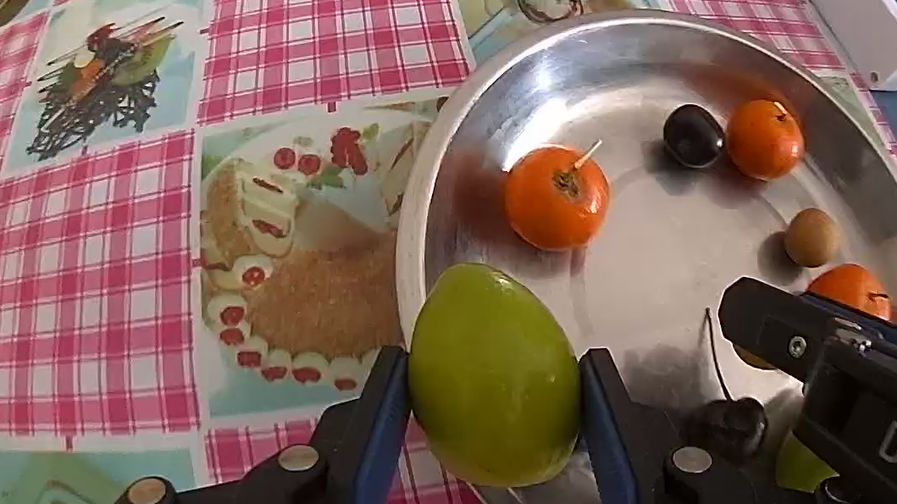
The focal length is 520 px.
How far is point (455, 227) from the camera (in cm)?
16.8
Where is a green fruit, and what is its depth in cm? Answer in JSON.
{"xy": [493, 377], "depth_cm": 9.8}
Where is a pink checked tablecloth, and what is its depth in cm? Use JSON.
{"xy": [328, 25], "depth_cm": 22.3}
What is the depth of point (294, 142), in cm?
19.4
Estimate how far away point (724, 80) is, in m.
0.219
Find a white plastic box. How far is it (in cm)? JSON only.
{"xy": [866, 13], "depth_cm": 25.0}
